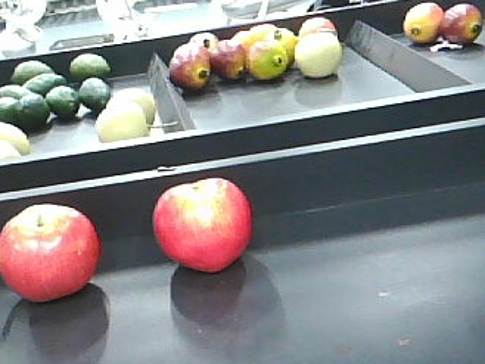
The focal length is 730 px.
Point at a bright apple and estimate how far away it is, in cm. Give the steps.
Location: (47, 246)
Edges: (47, 204), (47, 299)
Size in pixels = 299 - 204 = 95 px
Actual size ≈ 9.7 cm
Distance = focal length * actual size / size in pixels = 730 * 9.7 / 95 = 74.5 cm
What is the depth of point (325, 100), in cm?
124.1
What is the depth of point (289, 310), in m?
0.660
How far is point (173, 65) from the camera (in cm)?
138.9
